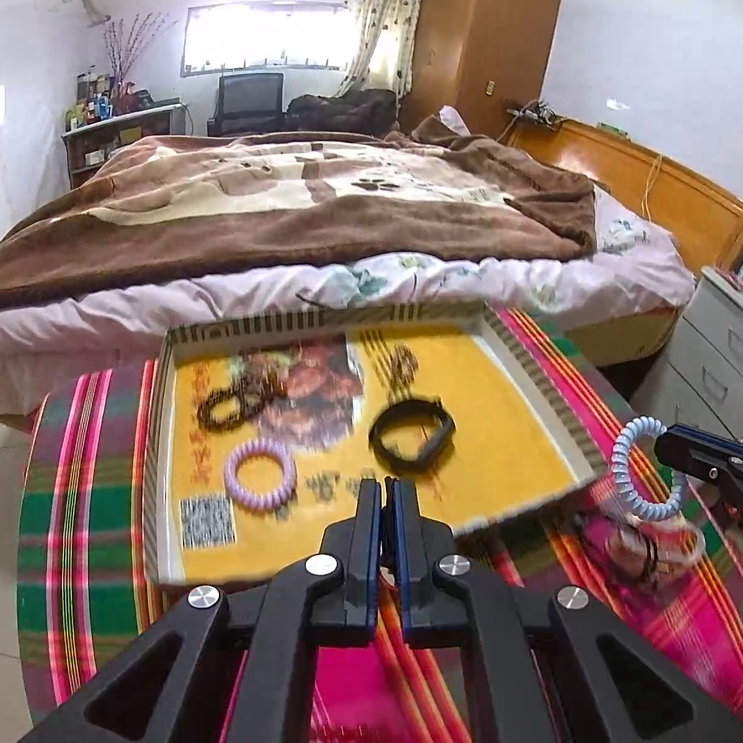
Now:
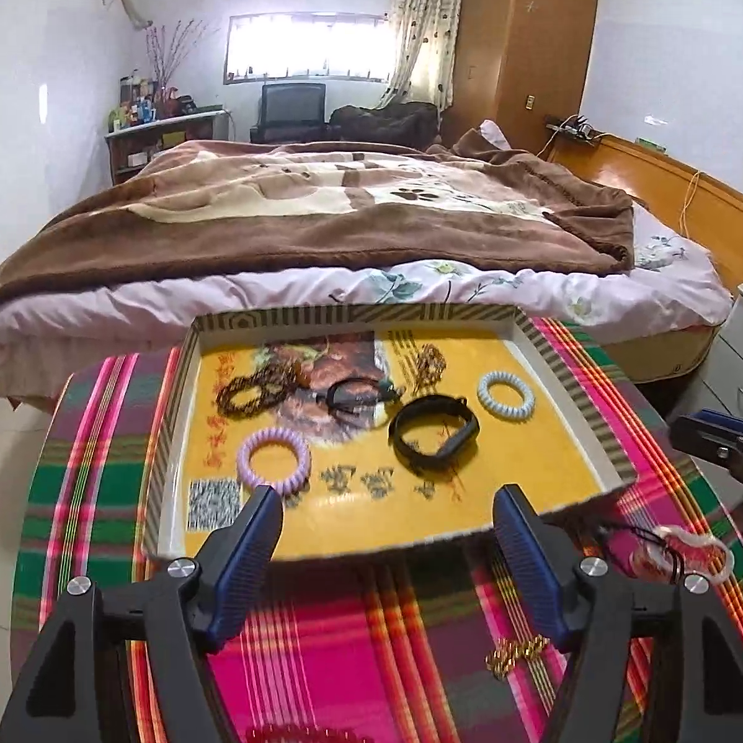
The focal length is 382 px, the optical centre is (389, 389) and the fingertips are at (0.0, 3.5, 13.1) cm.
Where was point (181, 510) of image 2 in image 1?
[174, 530]
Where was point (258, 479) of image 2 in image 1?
[247, 492]
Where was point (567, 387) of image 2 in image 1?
[536, 382]
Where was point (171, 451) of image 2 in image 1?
[158, 471]
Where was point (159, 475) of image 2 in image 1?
[150, 497]
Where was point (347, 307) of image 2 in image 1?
[317, 311]
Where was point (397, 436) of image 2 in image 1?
[377, 441]
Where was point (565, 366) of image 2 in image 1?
[534, 361]
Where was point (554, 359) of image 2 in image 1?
[523, 354]
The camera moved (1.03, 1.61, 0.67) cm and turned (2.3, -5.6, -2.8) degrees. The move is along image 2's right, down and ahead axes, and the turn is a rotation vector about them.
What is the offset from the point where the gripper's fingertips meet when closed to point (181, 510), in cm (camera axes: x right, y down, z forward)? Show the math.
Match in image 1: (174, 530)
Lens distortion: too large to triangulate
Depth by eye ~ 21.5 cm
Right of the camera ~ -13.6 cm
Down from the camera ~ 7.9 cm
From the fingertips = (right, down, depth) - fingertips = (-13.6, 7.9, 21.5) - (0.0, 3.5, 13.1) = (-13.6, 4.4, 8.4) cm
If I closed now, would that point be between the fingertips? no
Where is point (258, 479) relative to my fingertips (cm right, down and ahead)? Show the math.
Match in image 1: (247, 492)
Lens distortion: too large to triangulate
Depth by eye ~ 23.2 cm
Right of the camera ~ -8.4 cm
Down from the camera ~ 5.8 cm
From the fingertips = (right, down, depth) - fingertips = (-8.4, 5.8, 23.2) - (0.0, 3.5, 13.1) = (-8.4, 2.3, 10.1) cm
If I closed now, would that point be between the fingertips? no
